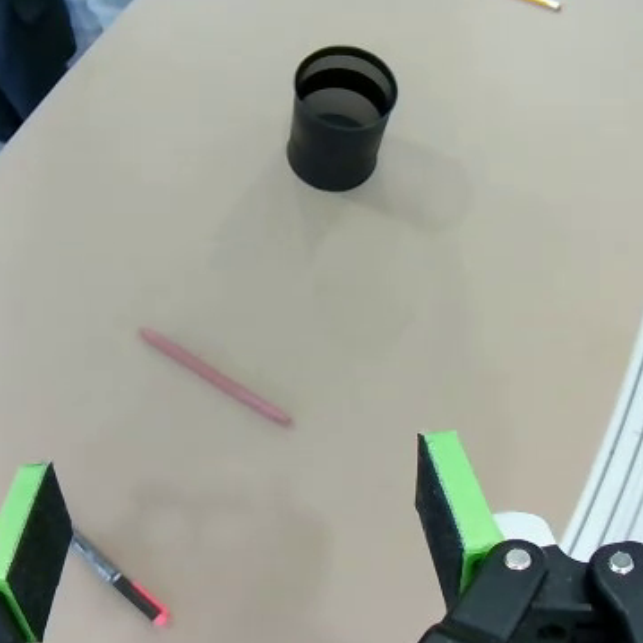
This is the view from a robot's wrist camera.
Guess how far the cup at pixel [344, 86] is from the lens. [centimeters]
53.3cm
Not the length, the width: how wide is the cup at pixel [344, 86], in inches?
2.8in
